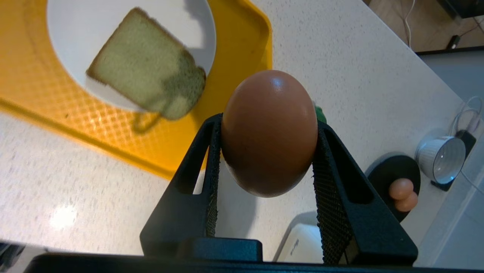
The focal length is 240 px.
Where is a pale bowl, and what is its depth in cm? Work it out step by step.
Position in the image: (442, 159)
Edge pixels: (417, 147), (461, 167)
Span in the image = √((461 − 417)² + (167 − 147)²) = 48 px
True span ≈ 11.5 cm
Distance = focal length × true span ÷ span in the image = 240 × 11.5 ÷ 48 = 57.5 cm
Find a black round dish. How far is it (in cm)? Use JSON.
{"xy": [393, 174], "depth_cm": 59.0}
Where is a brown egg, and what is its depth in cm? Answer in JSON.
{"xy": [269, 132], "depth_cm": 9.7}
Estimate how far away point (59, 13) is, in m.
0.277
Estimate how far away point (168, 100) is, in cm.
32.8
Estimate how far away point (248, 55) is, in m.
0.387
